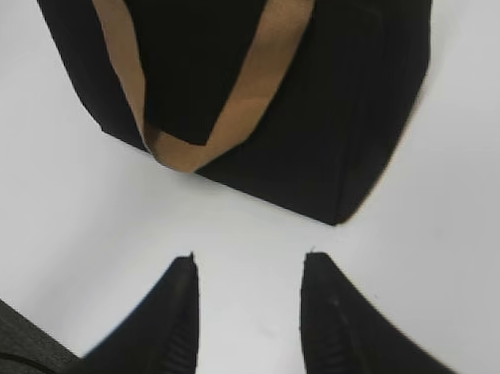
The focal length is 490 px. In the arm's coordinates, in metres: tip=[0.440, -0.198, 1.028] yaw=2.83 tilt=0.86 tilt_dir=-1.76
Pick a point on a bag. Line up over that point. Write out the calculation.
Bag: at (263, 82)
Going straight down, the gripper lands at: (294, 372)
Gap right in the picture ~ -0.005 m
Gap up in the picture ~ 0.157 m
Picture right, in the arm's axes = (cos(yaw), sin(yaw)) = (cos(2.83), sin(2.83)) = (-0.952, 0.307)
Picture up, in the arm's axes = (-sin(yaw), cos(yaw)) = (-0.307, -0.952)
Move = gap right * picture right + gap up * picture up = -0.005 * (-0.952, 0.307) + 0.157 * (-0.307, -0.952) = (-0.043, -0.151) m
New position = tip + move = (0.440, -0.198) + (-0.043, -0.151) = (0.397, -0.349) m
Distance to move = sqrt((-0.043)**2 + (-0.151)**2) = 0.157 m
Already lined up (within 0.02 m)? 0.157 >= 0.02, so no
